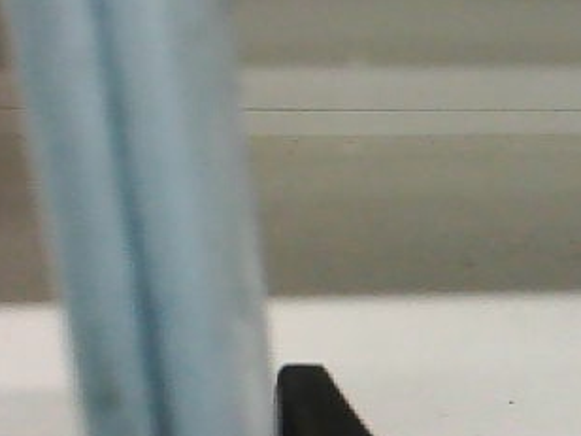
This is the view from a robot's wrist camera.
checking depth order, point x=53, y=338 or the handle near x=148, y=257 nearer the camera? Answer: The handle near x=148, y=257
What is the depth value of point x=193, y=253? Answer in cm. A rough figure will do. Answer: About 7 centimeters
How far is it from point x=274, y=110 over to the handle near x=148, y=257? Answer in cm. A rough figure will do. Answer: About 59 centimeters
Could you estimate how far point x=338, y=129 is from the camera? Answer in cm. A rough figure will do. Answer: About 66 centimeters
